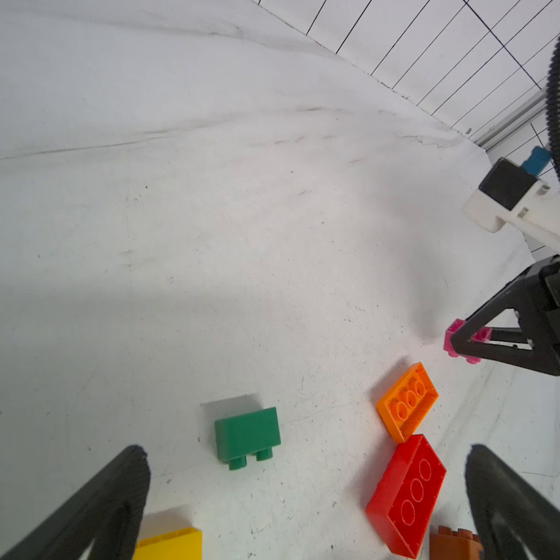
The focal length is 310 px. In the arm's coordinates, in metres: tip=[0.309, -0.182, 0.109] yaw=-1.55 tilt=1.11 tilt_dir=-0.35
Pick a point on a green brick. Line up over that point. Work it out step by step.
Green brick: at (246, 432)
Going straight down, the gripper lands at: (197, 466)
Error right in the picture ≈ 0.018 m
Error up in the picture ≈ 0.015 m
Picture right, in the arm's axes = (cos(yaw), sin(yaw)) = (cos(-1.55), sin(-1.55)) = (0.021, -1.000)
Picture up, in the arm's axes = (-sin(yaw), cos(yaw)) = (1.000, 0.021)
Move = error right × picture right + error up × picture up = 0.018 × (0.021, -1.000) + 0.015 × (1.000, 0.021) = (0.015, -0.018) m
Goal = tip + move = (0.309, -0.182) + (0.015, -0.018) = (0.324, -0.200) m
Length of the move = √(0.015² + (-0.018)²) = 0.023 m
Lined up before the move (within 0.02 m)? 0.023 ≥ 0.02, so no
